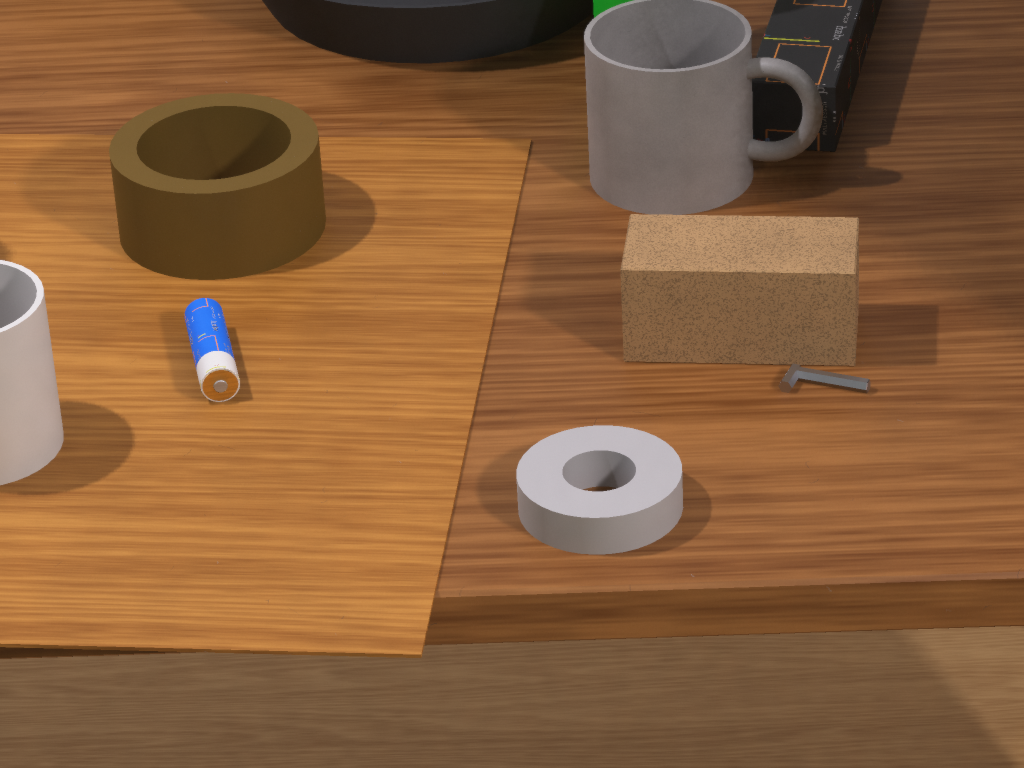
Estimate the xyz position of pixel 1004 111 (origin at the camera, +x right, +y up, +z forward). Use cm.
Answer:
(25.4, 14.1, 182.6)

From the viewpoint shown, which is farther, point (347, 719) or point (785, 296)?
point (347, 719)

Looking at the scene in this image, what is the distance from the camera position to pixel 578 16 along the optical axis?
6.318ft

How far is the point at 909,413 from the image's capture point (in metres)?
1.590

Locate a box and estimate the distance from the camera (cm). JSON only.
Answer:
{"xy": [740, 289], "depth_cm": 160.9}

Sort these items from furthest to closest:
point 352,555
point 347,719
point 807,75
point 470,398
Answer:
point 347,719 > point 807,75 > point 470,398 > point 352,555

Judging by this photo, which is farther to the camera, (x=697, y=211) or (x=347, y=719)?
(x=347, y=719)

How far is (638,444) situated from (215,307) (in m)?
0.236

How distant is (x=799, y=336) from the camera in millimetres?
1619

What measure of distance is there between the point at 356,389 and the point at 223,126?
0.210 m

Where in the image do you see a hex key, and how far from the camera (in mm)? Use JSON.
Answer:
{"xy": [822, 379], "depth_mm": 1610}

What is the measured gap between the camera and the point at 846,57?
71.22 inches

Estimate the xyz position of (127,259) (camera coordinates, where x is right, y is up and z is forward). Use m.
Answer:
(-0.189, 0.061, 1.737)

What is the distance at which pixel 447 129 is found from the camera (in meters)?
1.839

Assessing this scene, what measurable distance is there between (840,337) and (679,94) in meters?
0.169

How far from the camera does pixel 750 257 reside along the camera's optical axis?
1.613 metres

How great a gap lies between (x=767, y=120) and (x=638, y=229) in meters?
0.183

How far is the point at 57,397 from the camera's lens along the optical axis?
158.9 cm

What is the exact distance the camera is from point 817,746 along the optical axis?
279.2 centimetres
